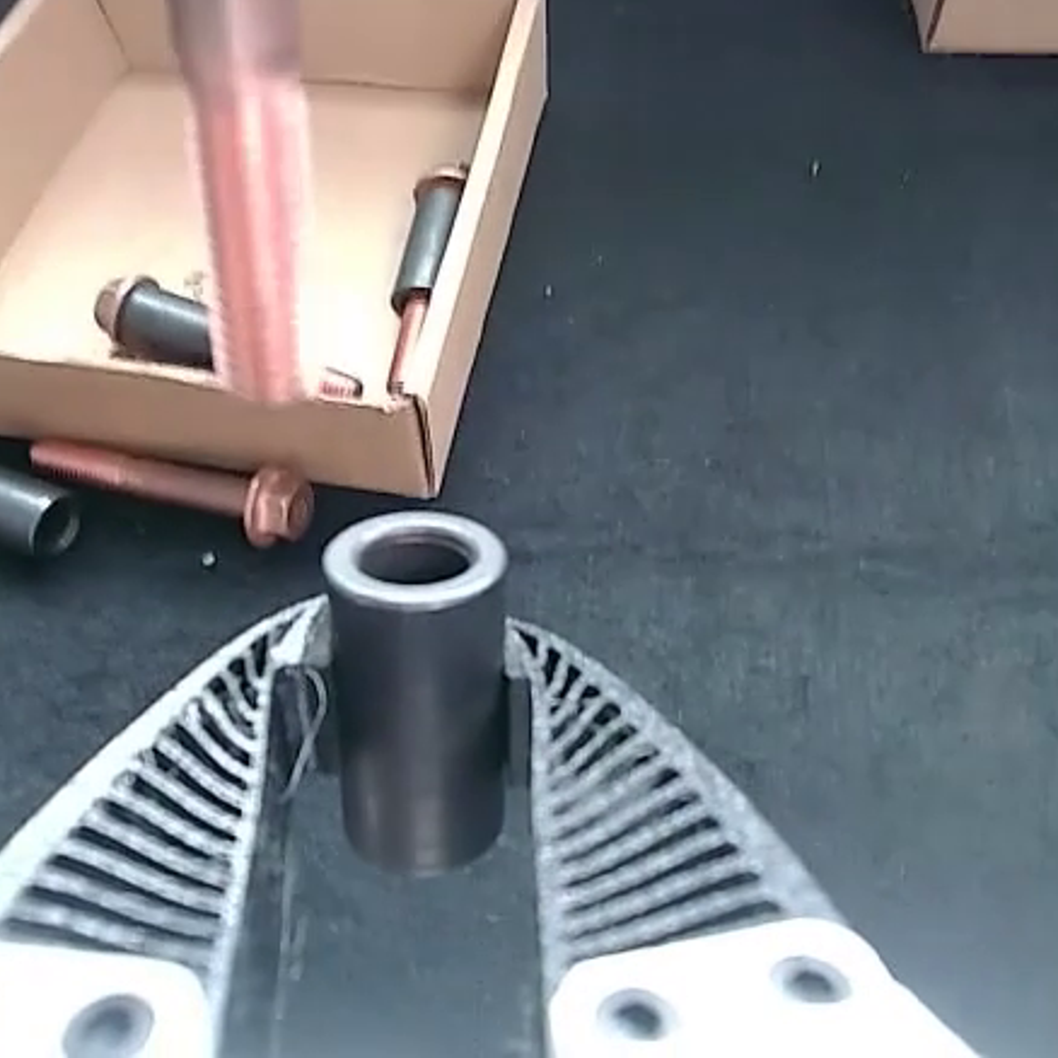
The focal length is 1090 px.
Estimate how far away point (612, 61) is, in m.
0.36
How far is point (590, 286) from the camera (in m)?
0.30
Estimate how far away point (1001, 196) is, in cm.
30.9
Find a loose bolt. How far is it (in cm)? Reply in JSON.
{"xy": [165, 481], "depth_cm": 26.6}
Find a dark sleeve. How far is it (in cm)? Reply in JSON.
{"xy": [411, 687], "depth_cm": 11.6}
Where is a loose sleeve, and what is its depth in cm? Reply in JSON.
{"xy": [1, 501], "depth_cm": 26.0}
